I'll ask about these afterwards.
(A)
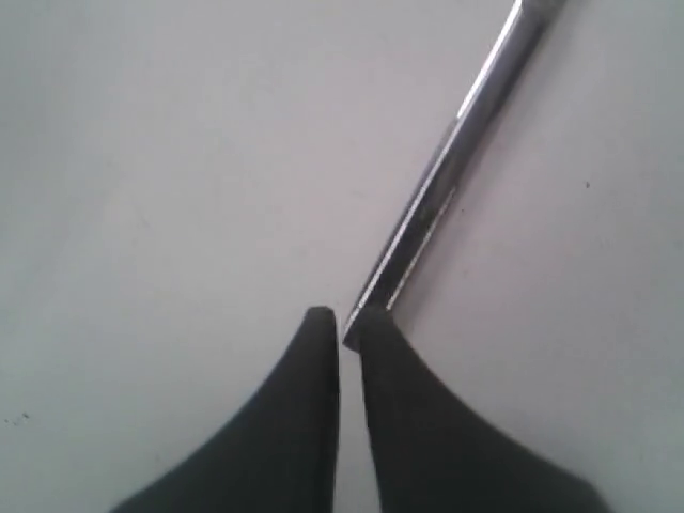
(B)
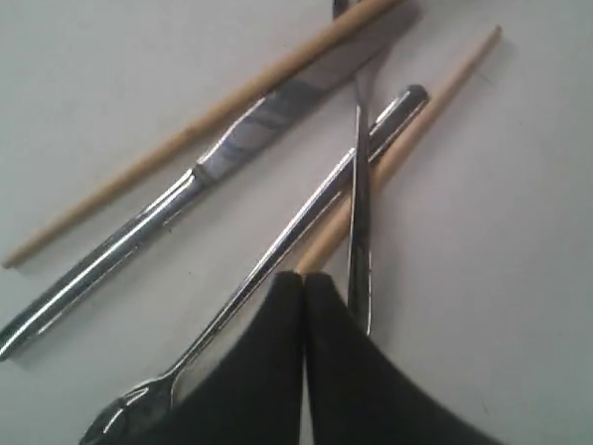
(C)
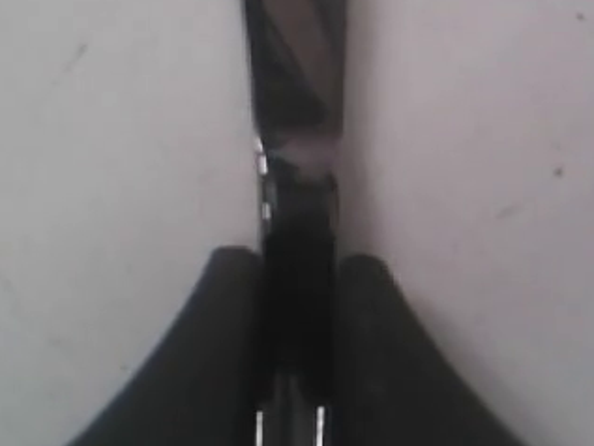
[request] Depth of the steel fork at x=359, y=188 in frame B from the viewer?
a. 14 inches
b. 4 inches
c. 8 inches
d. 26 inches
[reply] c.
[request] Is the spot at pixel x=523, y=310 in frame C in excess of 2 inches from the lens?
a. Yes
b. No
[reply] a.
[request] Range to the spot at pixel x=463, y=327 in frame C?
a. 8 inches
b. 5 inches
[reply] b.
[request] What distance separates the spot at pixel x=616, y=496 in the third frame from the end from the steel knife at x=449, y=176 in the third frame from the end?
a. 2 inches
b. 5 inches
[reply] b.
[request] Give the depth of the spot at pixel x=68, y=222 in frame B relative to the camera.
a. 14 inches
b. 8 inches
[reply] b.
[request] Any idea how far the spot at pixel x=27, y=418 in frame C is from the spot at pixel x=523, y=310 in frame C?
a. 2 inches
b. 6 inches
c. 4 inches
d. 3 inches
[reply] d.
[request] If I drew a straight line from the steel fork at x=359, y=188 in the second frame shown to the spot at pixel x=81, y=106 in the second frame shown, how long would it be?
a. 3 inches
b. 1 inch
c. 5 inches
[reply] c.
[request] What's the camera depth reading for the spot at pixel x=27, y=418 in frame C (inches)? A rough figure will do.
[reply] 5 inches.
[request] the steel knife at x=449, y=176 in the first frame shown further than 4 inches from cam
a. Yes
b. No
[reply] a.
